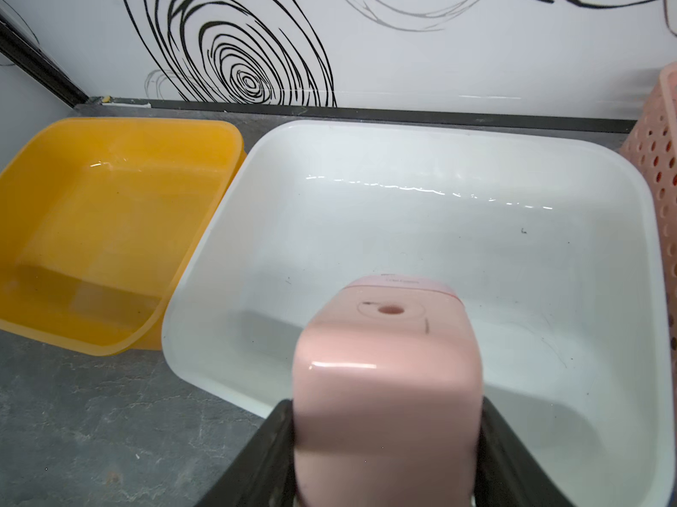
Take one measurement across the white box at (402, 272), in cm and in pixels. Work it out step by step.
Physical span ≈ 35.6 cm
Endpoints: (213, 219), (669, 348)
Span in the image = √((669 − 213)² + (348 − 219)²) = 474 px
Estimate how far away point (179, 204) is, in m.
0.387
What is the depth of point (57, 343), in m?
0.250
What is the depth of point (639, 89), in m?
0.310
